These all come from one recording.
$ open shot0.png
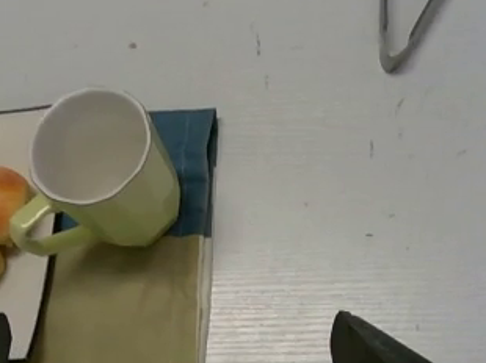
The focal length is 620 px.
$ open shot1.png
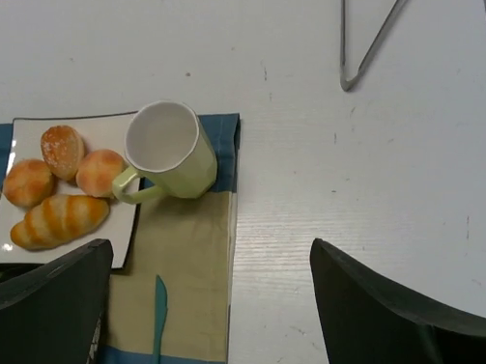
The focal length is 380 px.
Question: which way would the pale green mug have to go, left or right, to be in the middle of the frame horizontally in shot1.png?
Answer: right

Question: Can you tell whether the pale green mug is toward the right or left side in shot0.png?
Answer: left

